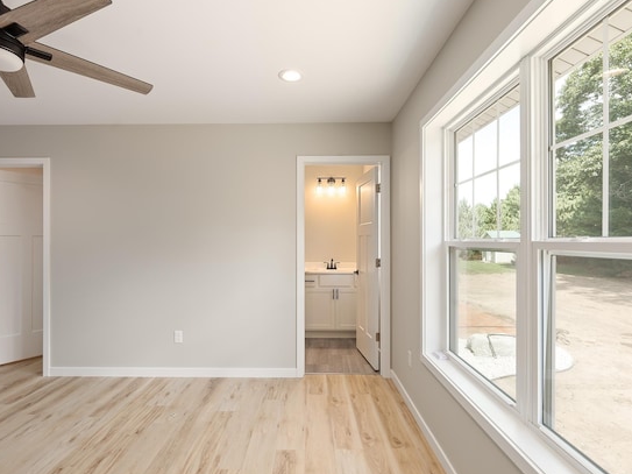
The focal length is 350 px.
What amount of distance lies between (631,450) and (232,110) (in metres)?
3.06

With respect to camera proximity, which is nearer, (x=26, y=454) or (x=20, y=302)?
(x=26, y=454)

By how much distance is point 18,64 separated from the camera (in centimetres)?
140

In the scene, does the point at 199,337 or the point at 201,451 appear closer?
the point at 201,451

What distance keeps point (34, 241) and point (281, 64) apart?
351 cm

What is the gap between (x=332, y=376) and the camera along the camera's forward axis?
3.37 m

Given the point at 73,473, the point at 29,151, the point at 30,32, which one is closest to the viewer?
the point at 30,32

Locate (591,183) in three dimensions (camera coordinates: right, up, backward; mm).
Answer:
(914, 178, -1196)

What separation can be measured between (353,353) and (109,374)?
252 centimetres

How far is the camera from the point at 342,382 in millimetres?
3241

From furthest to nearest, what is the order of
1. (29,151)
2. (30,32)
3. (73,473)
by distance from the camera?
(29,151)
(73,473)
(30,32)

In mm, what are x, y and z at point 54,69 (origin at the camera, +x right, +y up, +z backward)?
(-1698, 1085, -2209)

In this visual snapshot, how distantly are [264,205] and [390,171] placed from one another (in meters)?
1.25

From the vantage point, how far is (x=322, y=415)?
2630 mm

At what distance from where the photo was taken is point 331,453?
84.9 inches

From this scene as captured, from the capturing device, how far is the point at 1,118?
3.11 meters

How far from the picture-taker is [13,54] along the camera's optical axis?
1.35m

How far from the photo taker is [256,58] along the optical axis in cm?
213

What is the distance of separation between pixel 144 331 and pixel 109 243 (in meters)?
0.91

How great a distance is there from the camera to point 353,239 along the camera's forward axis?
524 cm

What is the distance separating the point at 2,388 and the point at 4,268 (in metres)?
1.22

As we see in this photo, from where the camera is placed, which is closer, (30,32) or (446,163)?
(30,32)

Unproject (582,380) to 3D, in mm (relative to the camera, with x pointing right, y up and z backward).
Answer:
(904, -487, -1233)
